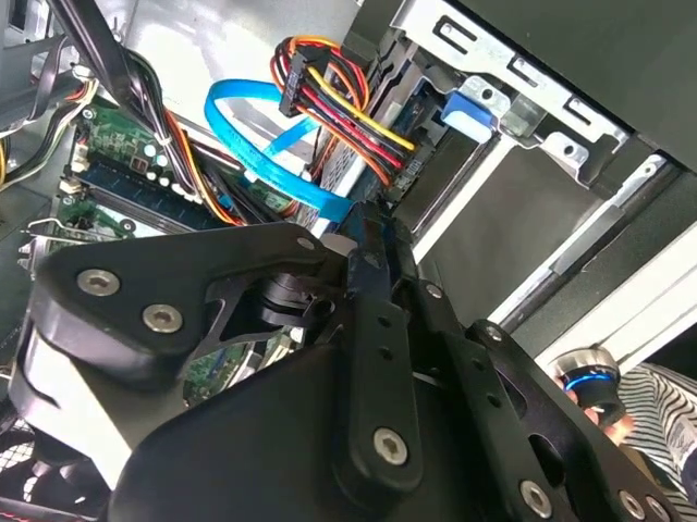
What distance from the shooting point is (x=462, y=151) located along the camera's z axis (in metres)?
0.152

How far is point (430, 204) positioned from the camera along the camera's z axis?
165 mm

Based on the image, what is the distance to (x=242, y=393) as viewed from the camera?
6.9 cm

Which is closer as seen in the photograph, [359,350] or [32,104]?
[359,350]

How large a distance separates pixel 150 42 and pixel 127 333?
0.270 m

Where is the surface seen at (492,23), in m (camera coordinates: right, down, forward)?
(0.038, -0.061, 0.111)

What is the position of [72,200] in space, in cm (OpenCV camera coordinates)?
(-19.9, -4.3, 31.1)

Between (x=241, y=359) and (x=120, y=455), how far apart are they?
262mm

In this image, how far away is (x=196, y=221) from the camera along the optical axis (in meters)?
0.298

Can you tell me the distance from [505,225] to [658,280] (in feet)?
0.794

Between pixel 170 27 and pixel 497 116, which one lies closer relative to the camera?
pixel 497 116

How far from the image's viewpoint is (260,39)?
0.885ft

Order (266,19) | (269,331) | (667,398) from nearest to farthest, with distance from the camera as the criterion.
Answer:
(269,331) → (266,19) → (667,398)

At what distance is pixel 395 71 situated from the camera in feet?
0.597

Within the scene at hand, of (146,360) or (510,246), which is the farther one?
(510,246)

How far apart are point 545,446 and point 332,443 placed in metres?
0.058

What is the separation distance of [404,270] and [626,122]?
0.078 m

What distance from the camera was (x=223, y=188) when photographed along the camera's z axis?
25.4 centimetres

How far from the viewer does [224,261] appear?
0.295 ft

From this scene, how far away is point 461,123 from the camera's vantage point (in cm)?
13.6

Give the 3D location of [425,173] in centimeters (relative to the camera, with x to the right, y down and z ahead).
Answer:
(2.9, -3.1, 15.7)

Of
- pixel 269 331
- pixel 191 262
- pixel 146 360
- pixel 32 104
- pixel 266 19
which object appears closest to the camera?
pixel 146 360

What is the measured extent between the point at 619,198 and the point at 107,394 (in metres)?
0.158
